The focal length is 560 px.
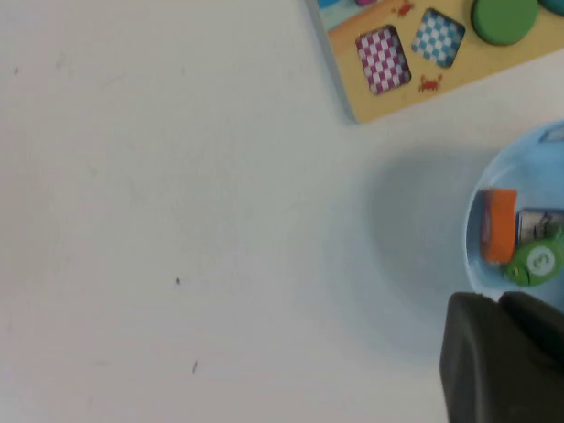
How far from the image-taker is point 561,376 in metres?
0.080

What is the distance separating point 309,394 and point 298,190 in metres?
0.127

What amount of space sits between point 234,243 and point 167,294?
0.054 meters

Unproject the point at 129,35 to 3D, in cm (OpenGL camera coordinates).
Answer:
(-9.6, 11.1, -35.5)

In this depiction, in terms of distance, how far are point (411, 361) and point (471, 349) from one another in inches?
10.21

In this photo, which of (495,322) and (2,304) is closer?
(495,322)

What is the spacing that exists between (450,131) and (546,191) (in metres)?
0.065

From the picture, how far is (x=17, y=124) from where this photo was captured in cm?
36.2

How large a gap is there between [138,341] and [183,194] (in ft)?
0.320

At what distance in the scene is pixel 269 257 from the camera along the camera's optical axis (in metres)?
0.349

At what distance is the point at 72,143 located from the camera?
359 millimetres

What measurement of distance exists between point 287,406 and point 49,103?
9.62 inches

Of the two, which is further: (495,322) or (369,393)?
(369,393)

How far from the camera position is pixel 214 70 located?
0.351 meters

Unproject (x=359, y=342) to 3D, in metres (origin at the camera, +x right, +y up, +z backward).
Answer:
(0.048, -0.082, -0.345)

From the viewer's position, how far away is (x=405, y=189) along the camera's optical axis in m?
0.343

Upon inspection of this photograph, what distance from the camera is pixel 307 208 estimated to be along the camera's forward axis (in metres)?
0.347

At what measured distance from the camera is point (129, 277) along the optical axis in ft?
1.166

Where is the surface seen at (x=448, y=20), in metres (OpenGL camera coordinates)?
(0.099, 0.114, -0.335)

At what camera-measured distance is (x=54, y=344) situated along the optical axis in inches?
14.15

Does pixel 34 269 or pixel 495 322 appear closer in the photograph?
pixel 495 322
